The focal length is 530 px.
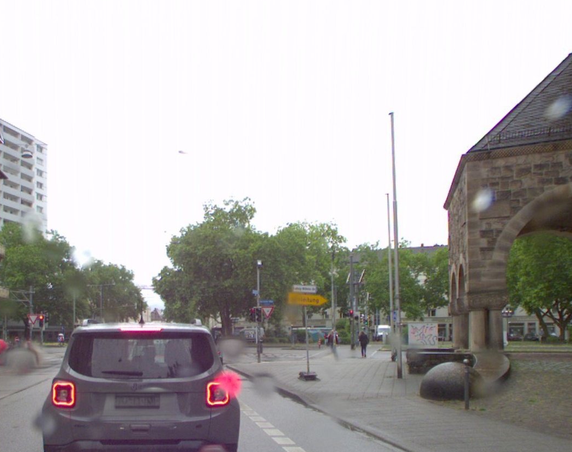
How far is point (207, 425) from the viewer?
13.9ft

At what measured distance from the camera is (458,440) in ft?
25.1

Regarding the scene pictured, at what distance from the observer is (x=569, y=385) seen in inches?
492

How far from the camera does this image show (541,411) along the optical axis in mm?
9943

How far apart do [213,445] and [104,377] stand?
1.10 m

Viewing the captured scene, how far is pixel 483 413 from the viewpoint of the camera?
10.1 metres

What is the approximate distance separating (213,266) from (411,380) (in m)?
57.9

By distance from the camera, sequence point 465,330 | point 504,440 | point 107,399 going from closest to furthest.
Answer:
point 107,399 < point 504,440 < point 465,330

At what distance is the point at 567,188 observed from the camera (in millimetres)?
17874

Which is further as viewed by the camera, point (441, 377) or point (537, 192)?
point (537, 192)

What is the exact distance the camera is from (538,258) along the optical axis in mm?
64855

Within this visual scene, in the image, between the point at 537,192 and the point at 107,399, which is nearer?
the point at 107,399

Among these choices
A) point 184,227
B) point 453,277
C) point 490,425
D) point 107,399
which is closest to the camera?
point 107,399

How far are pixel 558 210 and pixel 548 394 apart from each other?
10.7m

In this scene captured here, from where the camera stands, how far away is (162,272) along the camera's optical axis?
75342 millimetres

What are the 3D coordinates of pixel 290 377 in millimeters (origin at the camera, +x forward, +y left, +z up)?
(17592, -69, -4960)

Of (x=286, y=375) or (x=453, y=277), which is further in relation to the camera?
(x=453, y=277)

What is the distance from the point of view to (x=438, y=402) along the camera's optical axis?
11369mm

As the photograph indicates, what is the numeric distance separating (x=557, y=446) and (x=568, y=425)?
1.79 m

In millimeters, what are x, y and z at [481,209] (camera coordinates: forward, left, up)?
(18182, -5588, 308)

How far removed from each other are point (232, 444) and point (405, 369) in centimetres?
1584

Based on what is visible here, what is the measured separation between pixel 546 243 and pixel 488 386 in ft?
196

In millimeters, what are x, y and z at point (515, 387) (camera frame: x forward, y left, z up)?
(12387, -4786, -3525)
